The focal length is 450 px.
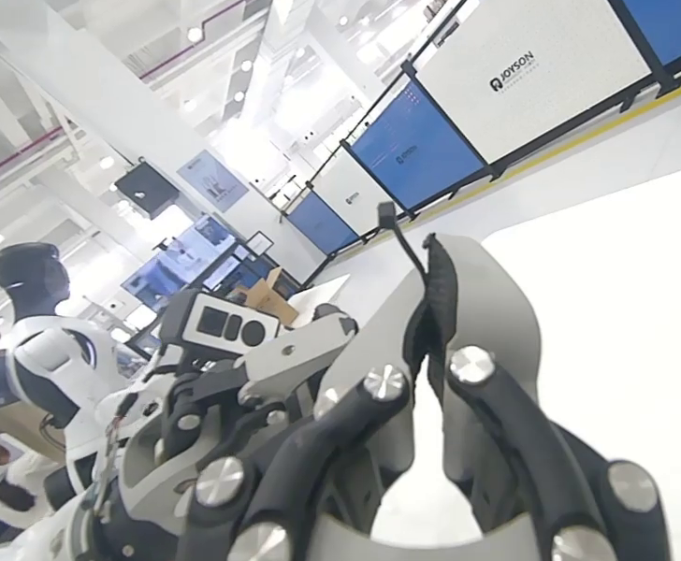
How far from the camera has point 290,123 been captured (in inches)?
276.11

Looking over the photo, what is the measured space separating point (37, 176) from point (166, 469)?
28.482 ft

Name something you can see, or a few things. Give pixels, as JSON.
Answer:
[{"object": "tie", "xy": [400, 235]}]

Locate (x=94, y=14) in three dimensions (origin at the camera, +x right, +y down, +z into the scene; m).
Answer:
(-3.057, -3.478, 6.285)

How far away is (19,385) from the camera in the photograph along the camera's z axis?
5.339 ft

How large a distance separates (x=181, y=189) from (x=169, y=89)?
2631mm

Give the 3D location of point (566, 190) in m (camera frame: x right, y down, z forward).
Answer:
(1.164, -0.458, 1.930)

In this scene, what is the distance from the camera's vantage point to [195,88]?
7.340 metres

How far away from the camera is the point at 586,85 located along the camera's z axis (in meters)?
2.131

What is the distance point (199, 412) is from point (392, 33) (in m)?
7.946

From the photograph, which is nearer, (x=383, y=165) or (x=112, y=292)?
(x=383, y=165)

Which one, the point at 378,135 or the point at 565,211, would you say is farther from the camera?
the point at 378,135

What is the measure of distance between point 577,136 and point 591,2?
2.295 ft

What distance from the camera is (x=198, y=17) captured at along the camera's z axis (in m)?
7.217

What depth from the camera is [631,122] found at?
6.103ft

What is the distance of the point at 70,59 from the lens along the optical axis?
5.378 m

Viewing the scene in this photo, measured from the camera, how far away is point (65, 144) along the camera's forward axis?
7283 mm

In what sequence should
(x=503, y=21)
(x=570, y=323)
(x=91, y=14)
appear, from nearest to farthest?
(x=570, y=323)
(x=503, y=21)
(x=91, y=14)
